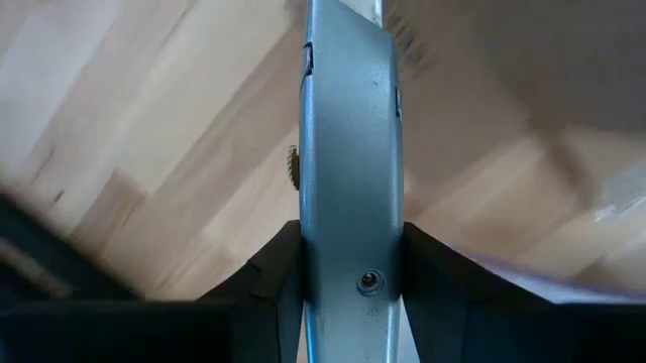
Input: What's the fingertip-to-target distance if the target is the grey knife at (347, 172) in centimetres?
Output: Estimated at 2.7cm.
